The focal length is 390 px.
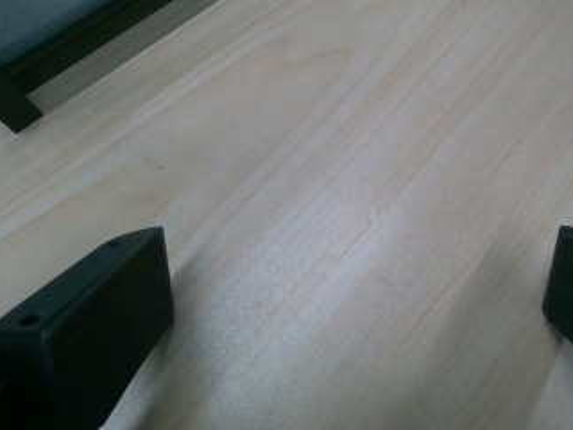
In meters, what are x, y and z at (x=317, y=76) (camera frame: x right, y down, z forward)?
(0.015, -0.064, 0.179)

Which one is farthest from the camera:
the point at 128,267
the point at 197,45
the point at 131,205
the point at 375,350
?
the point at 197,45

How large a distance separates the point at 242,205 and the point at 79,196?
6.5 cm

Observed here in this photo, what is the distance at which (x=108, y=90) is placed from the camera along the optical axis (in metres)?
0.185

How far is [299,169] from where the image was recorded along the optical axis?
6.10 inches

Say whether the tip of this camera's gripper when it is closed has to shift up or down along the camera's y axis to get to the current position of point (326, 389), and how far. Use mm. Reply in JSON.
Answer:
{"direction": "down", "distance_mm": 45}

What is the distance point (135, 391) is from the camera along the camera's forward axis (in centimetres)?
12.1

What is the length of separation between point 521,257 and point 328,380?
0.079 metres

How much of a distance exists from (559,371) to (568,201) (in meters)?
0.063

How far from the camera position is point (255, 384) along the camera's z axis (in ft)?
0.390

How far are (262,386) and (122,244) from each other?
0.062m

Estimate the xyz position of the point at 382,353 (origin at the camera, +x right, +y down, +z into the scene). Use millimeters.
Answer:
(30, 43, 119)

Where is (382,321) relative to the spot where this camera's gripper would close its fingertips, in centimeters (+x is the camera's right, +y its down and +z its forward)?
(1.2, 2.7, 1.2)

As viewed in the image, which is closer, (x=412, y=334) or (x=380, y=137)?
(x=412, y=334)

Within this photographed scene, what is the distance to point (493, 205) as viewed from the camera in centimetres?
13.9

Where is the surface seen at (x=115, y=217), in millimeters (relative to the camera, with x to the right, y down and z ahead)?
(-64, 1, 152)

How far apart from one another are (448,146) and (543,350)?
8.2cm

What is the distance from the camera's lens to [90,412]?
69 millimetres

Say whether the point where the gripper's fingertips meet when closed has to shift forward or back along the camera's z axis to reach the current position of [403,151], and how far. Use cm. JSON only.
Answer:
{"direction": "forward", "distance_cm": 4.2}

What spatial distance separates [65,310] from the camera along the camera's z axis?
0.216 feet

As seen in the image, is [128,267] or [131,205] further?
[131,205]

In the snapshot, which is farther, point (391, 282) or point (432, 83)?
point (432, 83)

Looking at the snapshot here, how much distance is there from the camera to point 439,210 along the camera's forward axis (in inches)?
5.53

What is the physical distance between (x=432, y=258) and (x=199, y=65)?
0.454 feet

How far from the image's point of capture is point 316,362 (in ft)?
0.393

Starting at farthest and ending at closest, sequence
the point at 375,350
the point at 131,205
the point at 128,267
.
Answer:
the point at 131,205, the point at 375,350, the point at 128,267

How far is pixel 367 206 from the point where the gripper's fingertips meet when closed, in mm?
36
